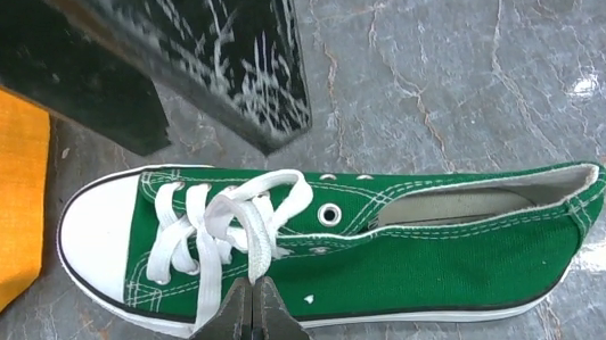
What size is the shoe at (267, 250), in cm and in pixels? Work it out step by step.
True size ≈ 24.6 cm
Edge pixels: (58, 252), (579, 249)
Apparent size = √((579 − 58)² + (252 − 249)²) = 521 px
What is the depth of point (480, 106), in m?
0.245
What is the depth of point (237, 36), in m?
0.077
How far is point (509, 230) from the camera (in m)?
0.169
